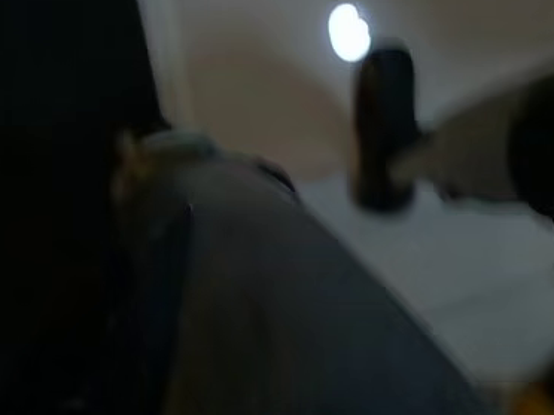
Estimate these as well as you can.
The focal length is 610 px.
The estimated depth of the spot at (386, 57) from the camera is 24 inches.
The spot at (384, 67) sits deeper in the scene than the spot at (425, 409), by 20 inches.
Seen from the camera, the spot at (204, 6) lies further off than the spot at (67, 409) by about 21 inches.
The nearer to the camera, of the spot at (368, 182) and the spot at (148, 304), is the spot at (148, 304).
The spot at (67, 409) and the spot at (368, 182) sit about 24 inches from each other.
